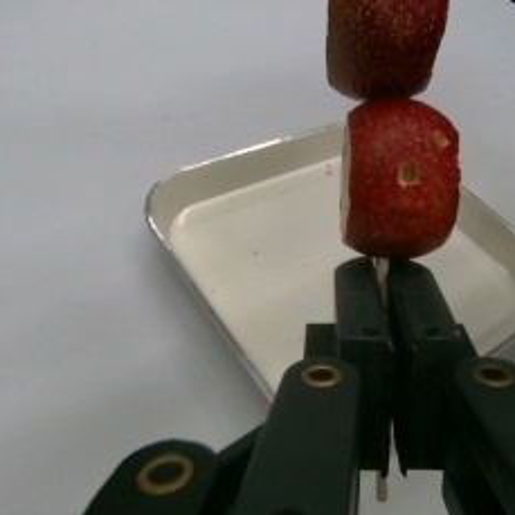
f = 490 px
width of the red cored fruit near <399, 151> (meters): 0.022
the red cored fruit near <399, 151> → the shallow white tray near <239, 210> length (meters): 0.164
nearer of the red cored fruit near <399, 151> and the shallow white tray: red cored fruit
